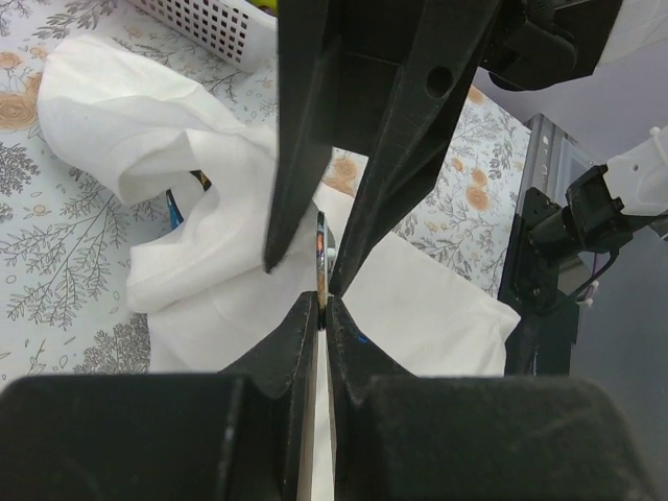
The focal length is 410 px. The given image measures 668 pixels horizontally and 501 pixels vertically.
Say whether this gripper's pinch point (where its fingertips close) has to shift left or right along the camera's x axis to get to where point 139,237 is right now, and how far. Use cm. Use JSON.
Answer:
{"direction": "left", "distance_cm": 16.0}

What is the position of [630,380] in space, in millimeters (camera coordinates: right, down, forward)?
(409, 169, 542)

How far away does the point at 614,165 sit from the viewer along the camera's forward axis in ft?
1.425

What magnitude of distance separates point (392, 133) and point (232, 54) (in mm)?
387

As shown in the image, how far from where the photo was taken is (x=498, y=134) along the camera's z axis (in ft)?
2.139

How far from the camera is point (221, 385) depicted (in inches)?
1.32

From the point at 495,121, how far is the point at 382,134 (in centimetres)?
61.3

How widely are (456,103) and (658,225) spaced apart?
0.800 m

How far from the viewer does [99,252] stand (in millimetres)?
334

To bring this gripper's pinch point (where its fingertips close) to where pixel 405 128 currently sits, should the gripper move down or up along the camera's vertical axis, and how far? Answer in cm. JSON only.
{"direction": "up", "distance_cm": 5.9}

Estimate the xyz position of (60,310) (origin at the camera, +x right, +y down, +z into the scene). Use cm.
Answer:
(-20.1, 4.2, 30.6)

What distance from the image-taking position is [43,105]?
33.7 centimetres

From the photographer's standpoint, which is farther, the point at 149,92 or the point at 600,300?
the point at 600,300

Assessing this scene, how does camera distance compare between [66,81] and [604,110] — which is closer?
[66,81]

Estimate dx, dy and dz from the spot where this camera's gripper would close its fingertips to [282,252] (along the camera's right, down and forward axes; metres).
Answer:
(-0.015, -0.019, 0.007)

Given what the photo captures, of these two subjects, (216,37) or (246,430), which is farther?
(216,37)

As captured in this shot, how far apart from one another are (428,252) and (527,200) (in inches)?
8.85

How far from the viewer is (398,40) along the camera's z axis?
139 mm

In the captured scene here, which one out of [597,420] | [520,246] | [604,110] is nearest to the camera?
[597,420]

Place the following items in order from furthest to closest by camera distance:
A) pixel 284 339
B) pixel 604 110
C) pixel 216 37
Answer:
pixel 604 110 → pixel 216 37 → pixel 284 339

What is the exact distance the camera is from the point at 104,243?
1.113 feet

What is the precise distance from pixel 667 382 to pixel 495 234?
33.0cm

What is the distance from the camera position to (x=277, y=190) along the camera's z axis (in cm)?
14.6

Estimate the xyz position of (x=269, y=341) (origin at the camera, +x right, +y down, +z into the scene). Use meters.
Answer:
(-0.013, 0.021, 0.097)

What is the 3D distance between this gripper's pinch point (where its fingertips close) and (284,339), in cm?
5.1

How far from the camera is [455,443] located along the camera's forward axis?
0.031m
